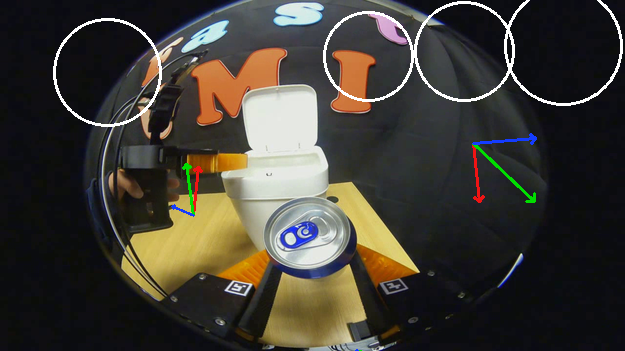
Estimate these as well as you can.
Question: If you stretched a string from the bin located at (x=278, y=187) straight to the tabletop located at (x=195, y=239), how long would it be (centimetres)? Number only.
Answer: 39.9

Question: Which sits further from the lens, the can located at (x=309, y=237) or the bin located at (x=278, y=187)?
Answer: bin

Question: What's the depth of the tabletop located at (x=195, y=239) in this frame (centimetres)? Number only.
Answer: 35.0

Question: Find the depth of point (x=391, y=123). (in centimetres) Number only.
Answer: 55.1

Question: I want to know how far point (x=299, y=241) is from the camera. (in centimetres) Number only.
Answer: 9.4

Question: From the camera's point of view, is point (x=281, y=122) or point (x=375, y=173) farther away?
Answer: point (x=375, y=173)

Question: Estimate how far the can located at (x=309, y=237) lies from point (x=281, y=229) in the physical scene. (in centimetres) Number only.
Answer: 2.1

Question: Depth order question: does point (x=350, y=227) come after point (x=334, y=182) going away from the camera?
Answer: no

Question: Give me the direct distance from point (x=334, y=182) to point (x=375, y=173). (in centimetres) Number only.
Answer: 20.2

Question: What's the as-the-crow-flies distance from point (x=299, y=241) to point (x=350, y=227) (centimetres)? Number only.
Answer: 3.4

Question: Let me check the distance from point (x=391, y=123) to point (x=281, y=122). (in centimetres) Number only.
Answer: 45.6

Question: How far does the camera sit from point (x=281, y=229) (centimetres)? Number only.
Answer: 10.2

